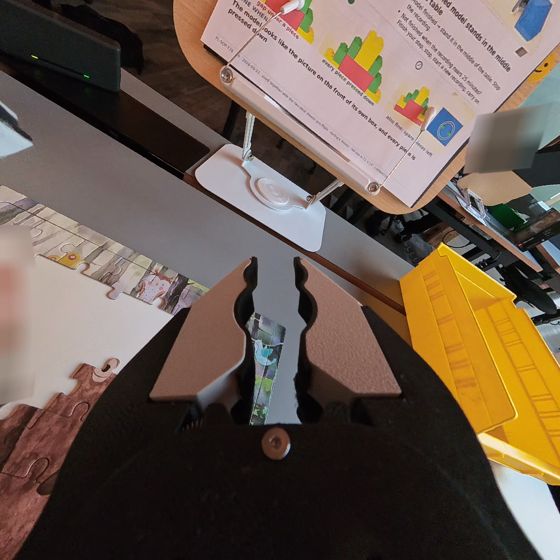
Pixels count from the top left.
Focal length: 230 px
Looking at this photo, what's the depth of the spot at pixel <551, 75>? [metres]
2.676 meters
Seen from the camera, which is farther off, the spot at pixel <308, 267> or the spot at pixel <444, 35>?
The spot at pixel <444, 35>
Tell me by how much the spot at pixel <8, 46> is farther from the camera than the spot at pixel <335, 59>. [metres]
0.053 meters
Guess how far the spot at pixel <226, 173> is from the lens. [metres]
0.380 meters
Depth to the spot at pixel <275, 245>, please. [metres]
0.349 meters
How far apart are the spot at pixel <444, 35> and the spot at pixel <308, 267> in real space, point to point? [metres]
0.282 meters
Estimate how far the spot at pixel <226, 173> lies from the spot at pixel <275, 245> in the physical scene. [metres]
0.148 meters
